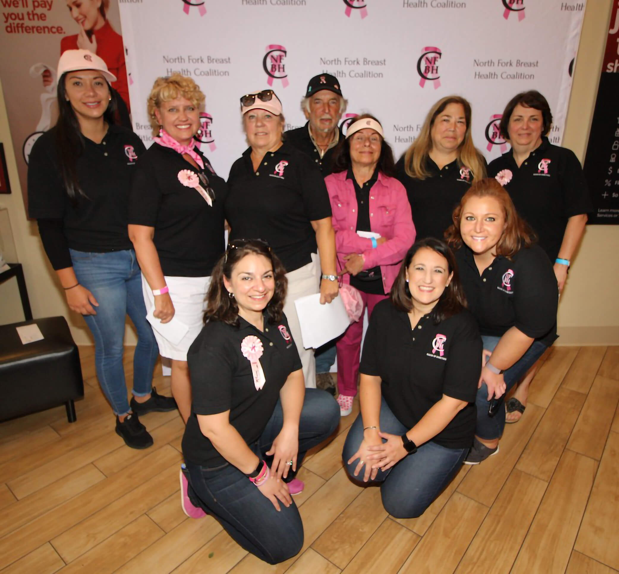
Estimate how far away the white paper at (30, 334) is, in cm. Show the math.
Endpoints: (18, 336), (40, 330)
True size ≈ 13.0 cm
Apparent size = √((40 - 18)² + (336 - 330)²) = 23 px
Focal length ≈ 450 px
Depth = focal length × true size / apparent size = 450 × 13.0 / 23 = 254.3 cm
